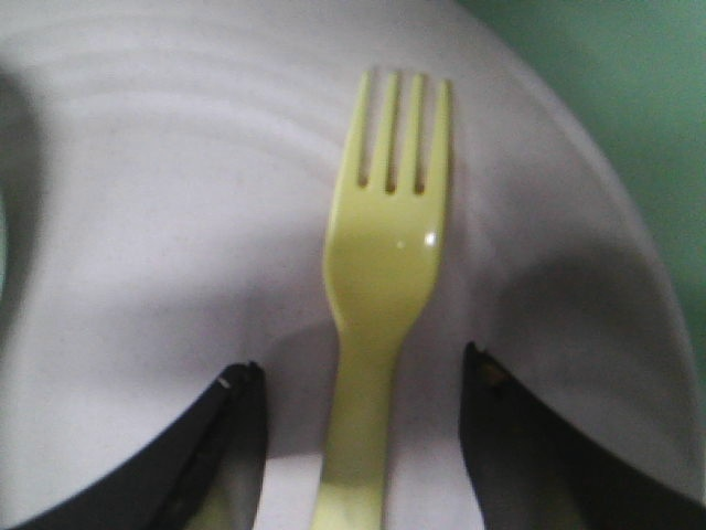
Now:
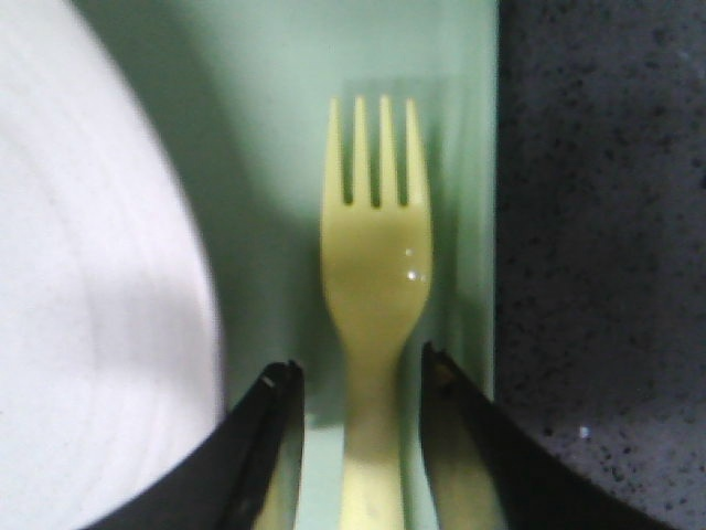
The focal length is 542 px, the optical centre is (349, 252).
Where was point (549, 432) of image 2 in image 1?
out of view
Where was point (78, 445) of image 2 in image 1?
out of view
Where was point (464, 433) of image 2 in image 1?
on the gripper
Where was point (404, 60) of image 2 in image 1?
out of view
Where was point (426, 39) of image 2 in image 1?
out of view
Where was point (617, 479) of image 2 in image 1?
out of view
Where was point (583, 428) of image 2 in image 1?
out of view
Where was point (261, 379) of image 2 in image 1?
on the gripper
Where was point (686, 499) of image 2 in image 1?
out of view
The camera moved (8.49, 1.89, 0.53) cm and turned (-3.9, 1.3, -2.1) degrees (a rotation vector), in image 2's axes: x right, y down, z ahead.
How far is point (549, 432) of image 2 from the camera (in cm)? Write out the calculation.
Same point in image 1: out of view, so can't triangulate
Estimated depth: about 13.8 cm
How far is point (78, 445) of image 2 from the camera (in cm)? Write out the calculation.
Same point in image 1: out of view, so can't triangulate
Estimated depth: about 14.0 cm
